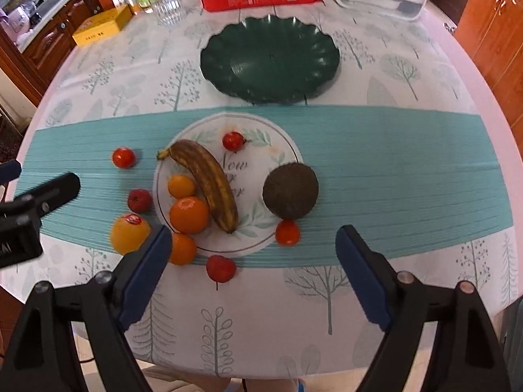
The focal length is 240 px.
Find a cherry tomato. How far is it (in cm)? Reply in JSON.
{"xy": [287, 232], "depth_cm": 25.1}
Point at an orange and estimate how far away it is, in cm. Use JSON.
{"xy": [188, 213], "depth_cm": 25.6}
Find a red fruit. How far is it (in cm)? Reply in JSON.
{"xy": [221, 268], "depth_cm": 23.6}
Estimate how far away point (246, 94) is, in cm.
34.8
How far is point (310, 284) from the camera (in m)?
0.24
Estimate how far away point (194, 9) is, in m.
0.53
